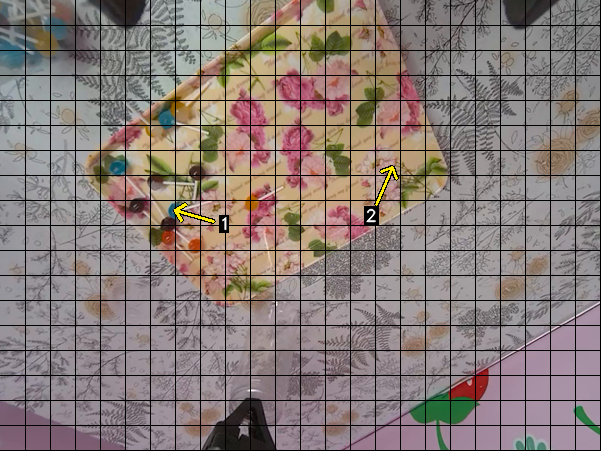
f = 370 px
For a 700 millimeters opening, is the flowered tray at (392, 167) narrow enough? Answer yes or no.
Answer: yes
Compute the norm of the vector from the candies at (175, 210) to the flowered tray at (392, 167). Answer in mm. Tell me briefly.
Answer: Around 219 millimeters, point to point.
